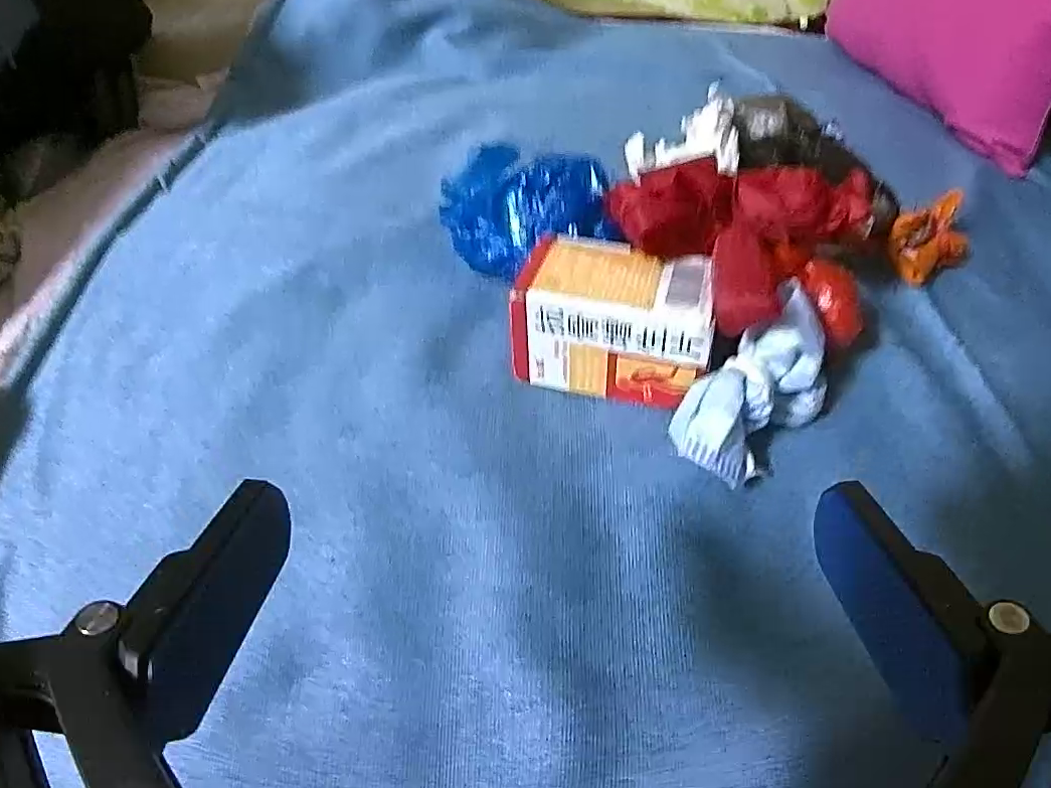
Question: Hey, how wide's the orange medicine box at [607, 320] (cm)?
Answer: 8.0 cm

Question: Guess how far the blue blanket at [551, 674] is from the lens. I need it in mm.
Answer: 178 mm

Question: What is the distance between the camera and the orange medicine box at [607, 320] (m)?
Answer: 0.237 m

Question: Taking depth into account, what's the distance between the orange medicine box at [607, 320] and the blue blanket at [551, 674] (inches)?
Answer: 5.2 in

